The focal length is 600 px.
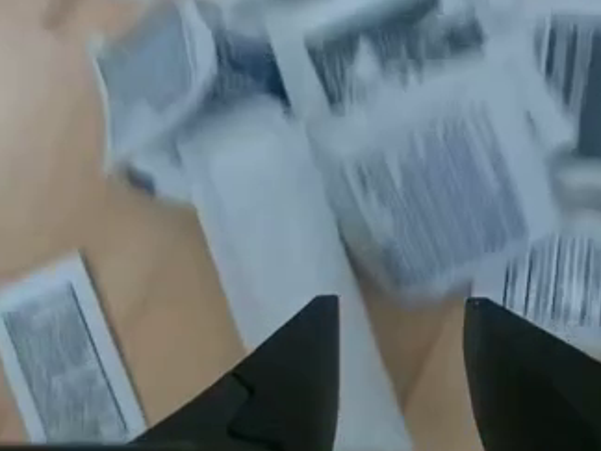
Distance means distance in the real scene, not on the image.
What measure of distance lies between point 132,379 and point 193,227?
4.3cm

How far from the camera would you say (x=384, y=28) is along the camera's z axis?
0.145m

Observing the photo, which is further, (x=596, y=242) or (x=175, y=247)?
(x=175, y=247)

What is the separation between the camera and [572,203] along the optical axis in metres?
0.146

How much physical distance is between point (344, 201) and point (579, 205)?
0.196ft

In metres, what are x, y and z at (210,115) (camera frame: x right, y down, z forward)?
(-0.022, -0.028, 0.154)

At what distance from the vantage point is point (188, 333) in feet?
0.532

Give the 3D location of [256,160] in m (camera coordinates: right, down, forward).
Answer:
(-0.011, -0.016, 0.153)

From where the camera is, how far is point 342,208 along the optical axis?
0.473ft

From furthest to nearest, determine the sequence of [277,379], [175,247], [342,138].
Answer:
[175,247] > [342,138] > [277,379]

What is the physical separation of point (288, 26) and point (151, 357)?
9.3 cm

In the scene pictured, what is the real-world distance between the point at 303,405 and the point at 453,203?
0.086 metres

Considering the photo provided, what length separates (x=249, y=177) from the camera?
153mm

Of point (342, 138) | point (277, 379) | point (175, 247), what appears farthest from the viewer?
point (175, 247)

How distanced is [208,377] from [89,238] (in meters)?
0.050

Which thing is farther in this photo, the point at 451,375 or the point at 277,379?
the point at 451,375

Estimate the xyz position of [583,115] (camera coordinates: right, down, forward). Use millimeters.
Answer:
(71, -27, 145)

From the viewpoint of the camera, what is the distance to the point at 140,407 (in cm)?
16.2

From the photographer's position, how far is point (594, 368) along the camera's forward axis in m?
0.074

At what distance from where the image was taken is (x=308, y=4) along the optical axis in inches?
6.01

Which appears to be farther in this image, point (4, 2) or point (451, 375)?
point (4, 2)

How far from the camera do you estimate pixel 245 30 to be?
0.154 meters

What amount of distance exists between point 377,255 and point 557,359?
0.072m
